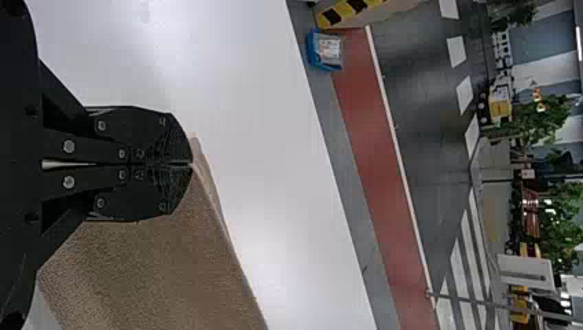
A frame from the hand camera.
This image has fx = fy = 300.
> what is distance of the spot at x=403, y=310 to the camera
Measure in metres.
roughly 2.71m
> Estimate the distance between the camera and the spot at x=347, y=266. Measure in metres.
roughly 0.52m
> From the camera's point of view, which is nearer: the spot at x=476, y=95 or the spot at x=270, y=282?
the spot at x=270, y=282
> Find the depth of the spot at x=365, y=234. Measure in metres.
roughly 2.31m
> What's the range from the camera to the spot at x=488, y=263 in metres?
roughly 6.04m
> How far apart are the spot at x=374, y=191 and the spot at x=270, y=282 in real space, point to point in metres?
roughly 2.28m
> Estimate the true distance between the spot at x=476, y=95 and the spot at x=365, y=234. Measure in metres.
roughly 7.08m
